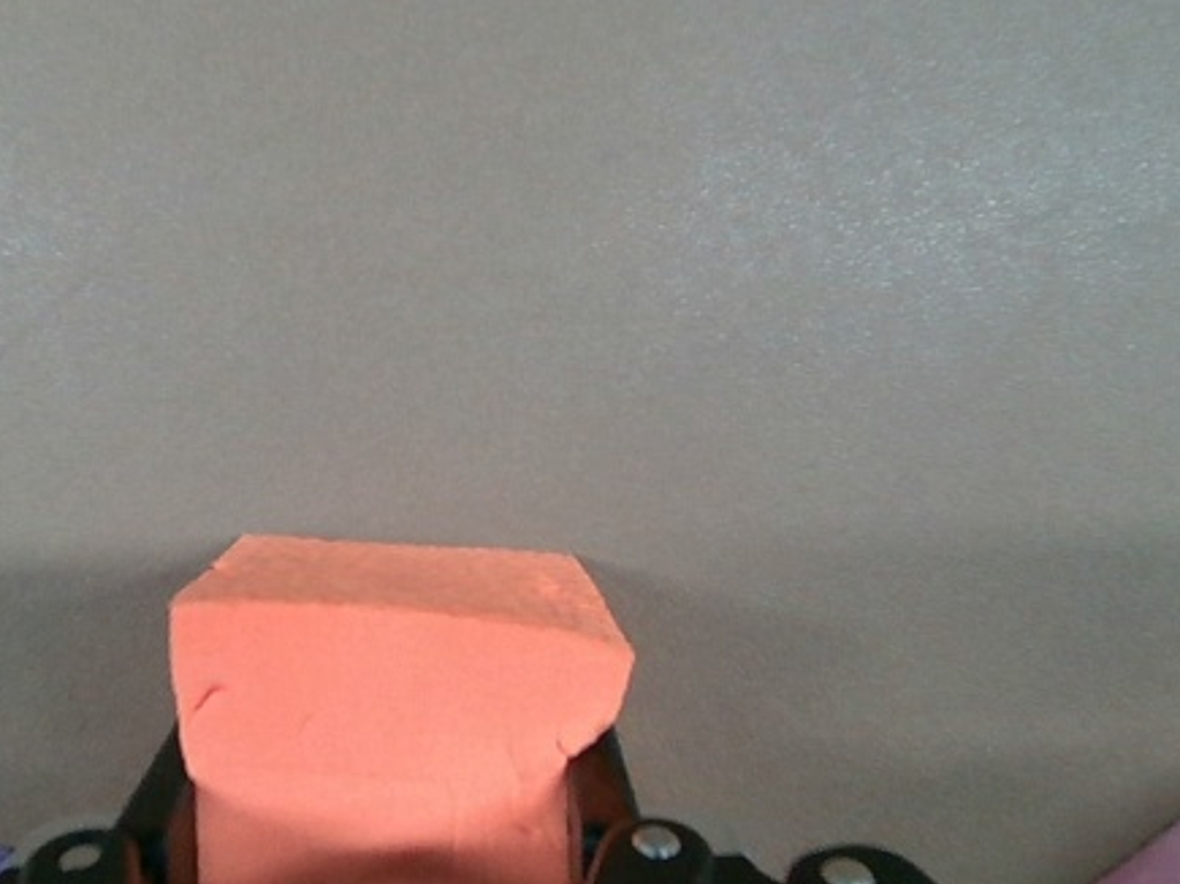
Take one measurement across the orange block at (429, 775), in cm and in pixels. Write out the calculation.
Physical span ~ 4.7 cm
Endpoints: (193, 775), (562, 775)
Span in the image = 562 - 193 = 369 px
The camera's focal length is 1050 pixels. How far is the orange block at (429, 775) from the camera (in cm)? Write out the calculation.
Distance = focal length * physical span / span in the image = 1050 * 4.7 / 369 = 13.4 cm
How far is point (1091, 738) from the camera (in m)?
0.19
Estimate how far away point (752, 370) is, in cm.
19.3
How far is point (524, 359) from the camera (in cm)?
19.4
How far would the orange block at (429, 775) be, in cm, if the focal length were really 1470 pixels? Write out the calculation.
Distance = focal length * physical span / span in the image = 1470 * 4.7 / 369 = 18.7 cm
